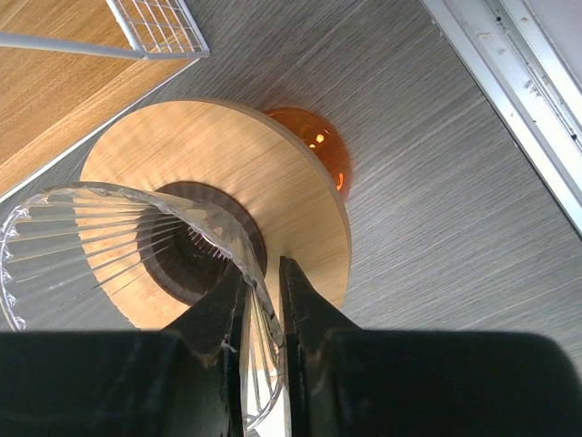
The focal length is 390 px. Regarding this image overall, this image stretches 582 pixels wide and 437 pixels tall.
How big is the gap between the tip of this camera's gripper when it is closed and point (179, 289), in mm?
40

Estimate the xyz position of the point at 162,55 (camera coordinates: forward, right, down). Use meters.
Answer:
(0.209, -0.070, -0.088)

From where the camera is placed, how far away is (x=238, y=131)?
5.17 inches

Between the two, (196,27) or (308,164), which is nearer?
(308,164)

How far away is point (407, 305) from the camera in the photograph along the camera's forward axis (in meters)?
0.300

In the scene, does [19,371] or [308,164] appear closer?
[19,371]

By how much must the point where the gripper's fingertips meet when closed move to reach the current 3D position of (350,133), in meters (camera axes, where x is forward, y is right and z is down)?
(0.107, 0.047, -0.072)

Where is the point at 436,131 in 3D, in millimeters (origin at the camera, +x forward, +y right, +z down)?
(244, 89, -53)

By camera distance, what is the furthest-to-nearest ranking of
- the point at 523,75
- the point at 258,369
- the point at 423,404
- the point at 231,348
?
the point at 523,75, the point at 258,369, the point at 231,348, the point at 423,404

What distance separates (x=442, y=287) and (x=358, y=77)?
0.158 meters

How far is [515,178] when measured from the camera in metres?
0.246

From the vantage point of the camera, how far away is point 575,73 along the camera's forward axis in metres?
0.227

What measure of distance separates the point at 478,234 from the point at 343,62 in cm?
14.3

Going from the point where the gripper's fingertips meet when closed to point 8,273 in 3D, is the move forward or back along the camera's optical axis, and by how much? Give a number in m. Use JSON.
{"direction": "back", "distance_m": 0.024}

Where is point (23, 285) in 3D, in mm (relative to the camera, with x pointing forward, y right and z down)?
(131, -92, 23)

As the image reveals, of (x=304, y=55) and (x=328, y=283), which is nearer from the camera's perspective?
(x=328, y=283)

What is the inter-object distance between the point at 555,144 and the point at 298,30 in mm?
170

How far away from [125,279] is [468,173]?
0.208 m

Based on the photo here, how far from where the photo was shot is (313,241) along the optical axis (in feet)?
0.465

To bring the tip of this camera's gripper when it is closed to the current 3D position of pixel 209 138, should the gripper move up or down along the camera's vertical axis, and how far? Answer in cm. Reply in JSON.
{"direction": "up", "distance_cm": 4.5}

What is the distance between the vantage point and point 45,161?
0.312m

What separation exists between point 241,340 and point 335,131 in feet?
0.631

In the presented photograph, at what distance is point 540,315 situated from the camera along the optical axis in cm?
27.9

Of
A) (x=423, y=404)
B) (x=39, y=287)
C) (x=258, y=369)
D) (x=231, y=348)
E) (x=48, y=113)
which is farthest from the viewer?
(x=48, y=113)

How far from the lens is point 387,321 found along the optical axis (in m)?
0.310

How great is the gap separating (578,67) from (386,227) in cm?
14.2

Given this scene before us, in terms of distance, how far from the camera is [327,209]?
137 mm
